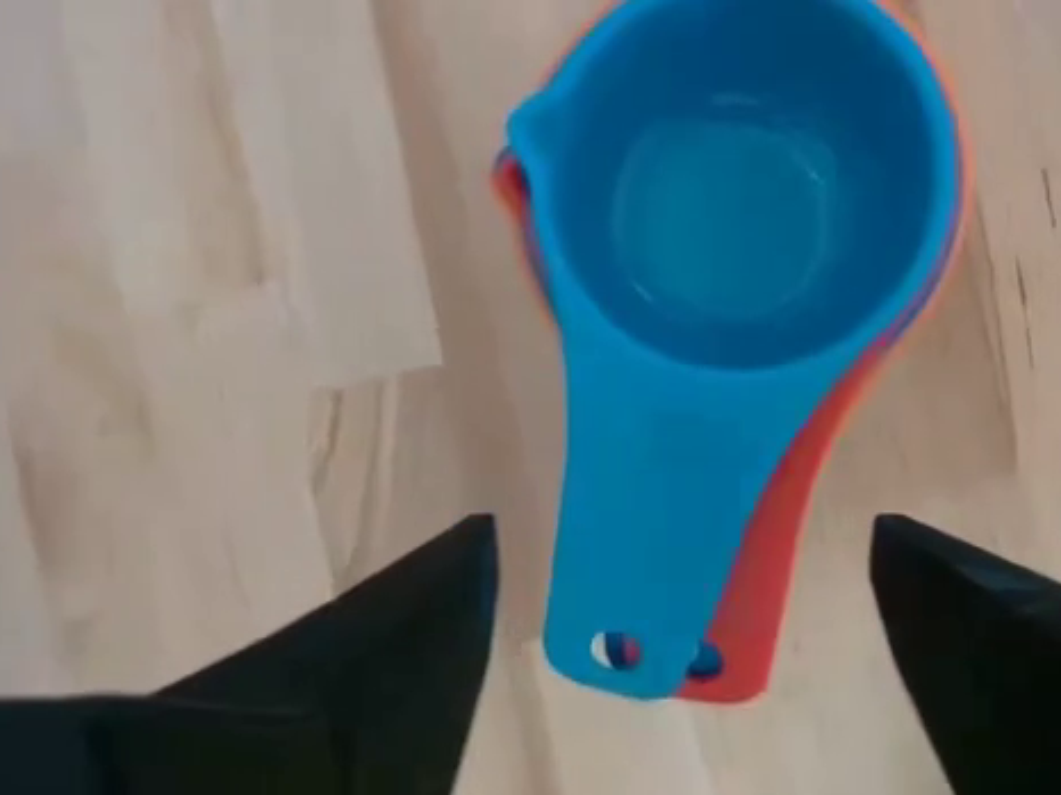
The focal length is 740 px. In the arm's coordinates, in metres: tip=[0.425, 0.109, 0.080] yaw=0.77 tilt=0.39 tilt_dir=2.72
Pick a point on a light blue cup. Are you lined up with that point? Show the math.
Light blue cup: at (734, 144)
Where the gripper would land: (702, 521)
Error right in the image ≈ 0.005 m
Error up in the image ≈ 0.072 m
Image right, in the arm's axes = (cos(yaw), sin(yaw)) = (cos(0.77), sin(0.77)) = (0.718, 0.696)
Image up, in the arm's axes = (-sin(yaw), cos(yaw)) = (-0.696, 0.718)
Move = error right * image right + error up * image up = 0.005 * (0.718, 0.696) + 0.072 * (-0.696, 0.718) = (-0.047, 0.055) m
Goal = tip + move = (0.425, 0.109) + (-0.047, 0.055) = (0.378, 0.164) m
Length of the move = sqrt((-0.047)^2 + 0.055^2) = 0.072 m
Lined up (within 0.02 m)? 0.072 >= 0.02, so no
